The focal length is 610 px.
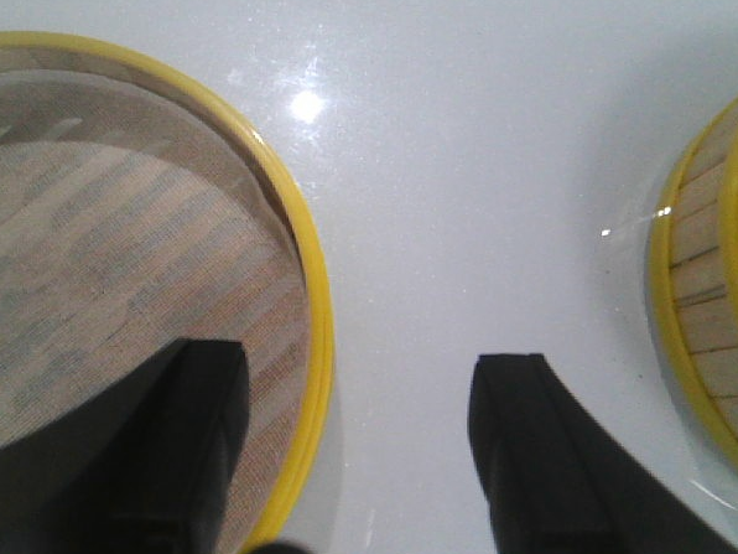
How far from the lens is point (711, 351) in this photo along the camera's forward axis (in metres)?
0.23

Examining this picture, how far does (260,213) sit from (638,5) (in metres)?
0.22

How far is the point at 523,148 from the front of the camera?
284 millimetres

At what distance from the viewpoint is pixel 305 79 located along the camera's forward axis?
286 mm

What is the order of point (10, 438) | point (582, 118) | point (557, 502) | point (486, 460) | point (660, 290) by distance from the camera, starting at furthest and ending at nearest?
point (582, 118) → point (660, 290) → point (10, 438) → point (486, 460) → point (557, 502)

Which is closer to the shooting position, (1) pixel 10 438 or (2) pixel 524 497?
(2) pixel 524 497

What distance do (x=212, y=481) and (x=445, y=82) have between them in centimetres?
24.3

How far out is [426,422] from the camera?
0.835 ft

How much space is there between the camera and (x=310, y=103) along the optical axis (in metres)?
0.28

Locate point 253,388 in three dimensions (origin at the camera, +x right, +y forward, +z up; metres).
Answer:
(-0.044, 0.235, -0.043)

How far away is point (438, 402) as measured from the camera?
25.7 centimetres

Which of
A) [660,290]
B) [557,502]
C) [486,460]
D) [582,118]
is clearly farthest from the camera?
[582,118]

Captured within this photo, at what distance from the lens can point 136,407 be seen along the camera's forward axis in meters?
0.09

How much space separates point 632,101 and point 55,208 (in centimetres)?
26.3

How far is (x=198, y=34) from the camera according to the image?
0.29 metres

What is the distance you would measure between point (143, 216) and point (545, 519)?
210mm

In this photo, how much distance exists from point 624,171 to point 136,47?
0.24m

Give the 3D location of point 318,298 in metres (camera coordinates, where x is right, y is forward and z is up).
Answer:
(-0.017, 0.205, -0.007)

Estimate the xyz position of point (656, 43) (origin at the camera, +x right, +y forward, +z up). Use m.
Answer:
(0.143, 0.299, 0.116)

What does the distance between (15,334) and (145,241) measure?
0.06 m

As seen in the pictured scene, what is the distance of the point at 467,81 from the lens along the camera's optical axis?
0.29 meters

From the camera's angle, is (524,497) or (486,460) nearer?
(524,497)

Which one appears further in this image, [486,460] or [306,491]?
[306,491]
